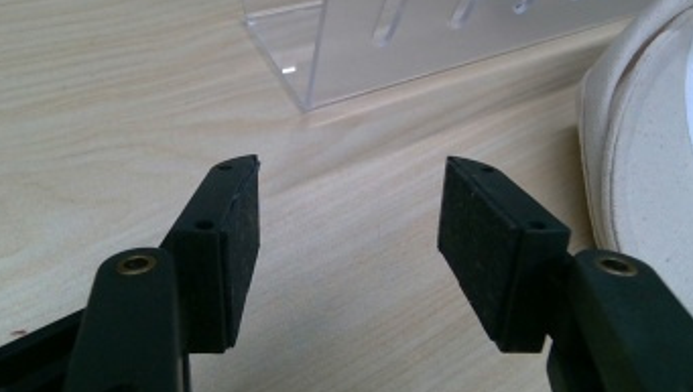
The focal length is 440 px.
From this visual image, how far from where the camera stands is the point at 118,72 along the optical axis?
0.578 ft

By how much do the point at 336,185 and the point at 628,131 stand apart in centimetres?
10.6

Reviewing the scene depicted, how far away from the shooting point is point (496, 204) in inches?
3.46

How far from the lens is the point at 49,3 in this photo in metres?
0.19

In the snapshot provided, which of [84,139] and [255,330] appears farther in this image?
[84,139]

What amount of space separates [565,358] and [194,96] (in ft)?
0.52

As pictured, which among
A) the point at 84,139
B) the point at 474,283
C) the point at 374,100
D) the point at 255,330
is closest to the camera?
the point at 474,283

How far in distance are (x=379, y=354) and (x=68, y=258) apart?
0.328 feet

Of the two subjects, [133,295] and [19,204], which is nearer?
[133,295]

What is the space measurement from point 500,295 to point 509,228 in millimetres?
14

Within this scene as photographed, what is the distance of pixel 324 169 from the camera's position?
170mm

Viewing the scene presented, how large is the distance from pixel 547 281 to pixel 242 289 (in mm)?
58

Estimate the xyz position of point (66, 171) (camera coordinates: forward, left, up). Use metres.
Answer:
(0.147, 0.097, 0.008)

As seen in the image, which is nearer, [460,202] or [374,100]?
[460,202]

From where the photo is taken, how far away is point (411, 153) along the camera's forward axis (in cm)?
18.3

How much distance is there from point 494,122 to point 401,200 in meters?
0.07

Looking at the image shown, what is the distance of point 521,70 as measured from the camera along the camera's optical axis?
0.23m

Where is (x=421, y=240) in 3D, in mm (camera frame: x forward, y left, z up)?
(161, -27, -16)

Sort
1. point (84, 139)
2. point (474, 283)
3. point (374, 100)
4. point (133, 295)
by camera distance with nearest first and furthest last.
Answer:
point (133, 295) < point (474, 283) < point (84, 139) < point (374, 100)

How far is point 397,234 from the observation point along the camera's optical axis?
0.525 ft

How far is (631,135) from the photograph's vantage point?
16.0 cm

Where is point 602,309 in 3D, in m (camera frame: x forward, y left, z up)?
(0.065, -0.037, -0.016)

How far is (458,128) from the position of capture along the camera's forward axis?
0.643ft
